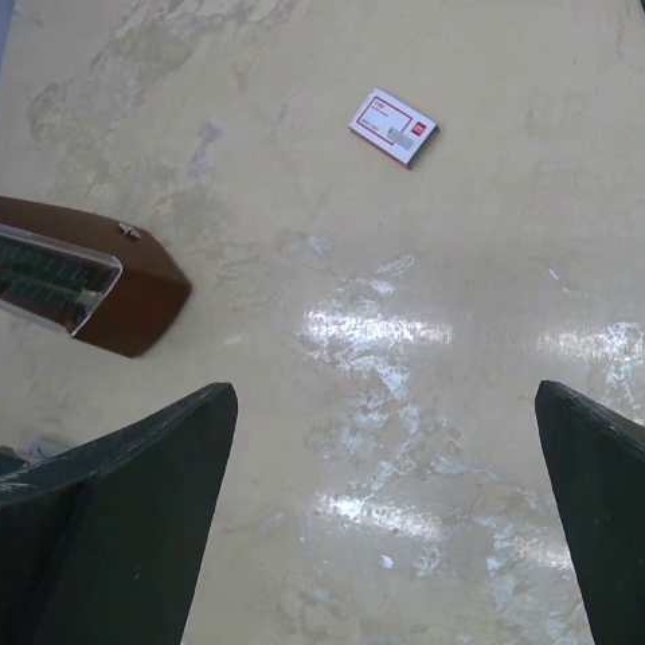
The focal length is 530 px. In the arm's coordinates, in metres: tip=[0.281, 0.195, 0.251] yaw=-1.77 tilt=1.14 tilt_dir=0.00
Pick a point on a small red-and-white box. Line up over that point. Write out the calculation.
Small red-and-white box: pixel (384, 121)
Where the gripper would land: (523, 426)
Error right in the image ≈ -0.091 m
Error up in the image ≈ 0.241 m
Image right, in the arm's axes = (cos(yaw), sin(yaw)) = (cos(-1.77), sin(-1.77)) = (-0.198, -0.980)
Image up, in the arm's axes = (-sin(yaw), cos(yaw)) = (0.980, -0.198)
Move = error right × image right + error up × image up = -0.091 × (-0.198, -0.980) + 0.241 × (0.980, -0.198) = (0.254, 0.041) m
Goal = tip + move = (0.281, 0.195) + (0.254, 0.041) = (0.535, 0.236) m
Distance to move = √(0.254² + 0.041²) = 0.257 m
Already lined up (within 0.02 m)? 0.257 ≥ 0.02, so no
